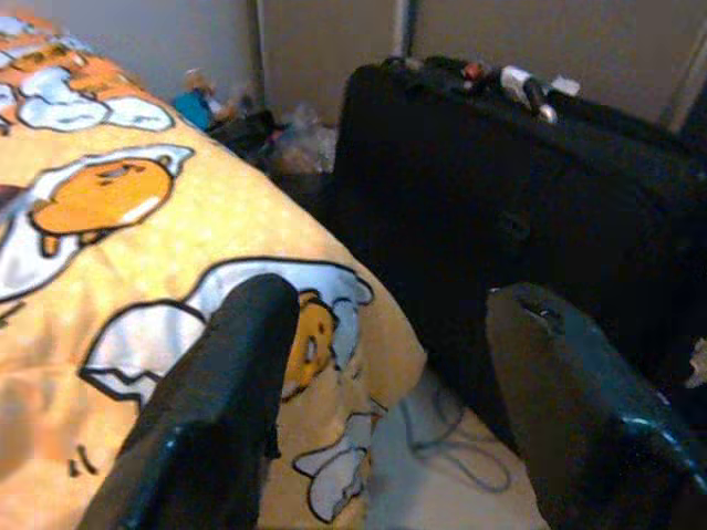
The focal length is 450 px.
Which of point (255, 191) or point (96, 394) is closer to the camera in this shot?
point (96, 394)

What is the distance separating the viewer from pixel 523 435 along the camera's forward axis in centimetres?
8.1

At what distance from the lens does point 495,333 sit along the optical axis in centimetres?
9.6

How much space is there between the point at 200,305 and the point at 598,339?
1.168 ft

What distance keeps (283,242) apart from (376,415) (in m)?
0.384

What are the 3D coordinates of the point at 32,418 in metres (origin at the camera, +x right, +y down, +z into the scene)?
(-0.230, 0.110, 0.324)

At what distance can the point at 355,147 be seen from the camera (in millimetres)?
968

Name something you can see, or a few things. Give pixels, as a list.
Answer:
- thin cable (442, 443)

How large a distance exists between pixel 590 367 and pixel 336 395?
47.4 centimetres

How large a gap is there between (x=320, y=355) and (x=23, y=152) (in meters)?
0.412

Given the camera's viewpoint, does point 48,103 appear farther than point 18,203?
Yes

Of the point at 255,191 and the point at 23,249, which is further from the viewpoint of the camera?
the point at 255,191

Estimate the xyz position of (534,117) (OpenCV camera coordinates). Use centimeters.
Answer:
(27.5, -22.3, 68.2)

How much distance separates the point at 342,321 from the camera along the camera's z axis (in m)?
0.493

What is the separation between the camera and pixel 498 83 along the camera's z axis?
0.760 metres

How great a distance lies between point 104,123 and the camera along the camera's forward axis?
588 millimetres

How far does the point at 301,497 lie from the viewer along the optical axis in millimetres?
545

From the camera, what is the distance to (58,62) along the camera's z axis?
786mm
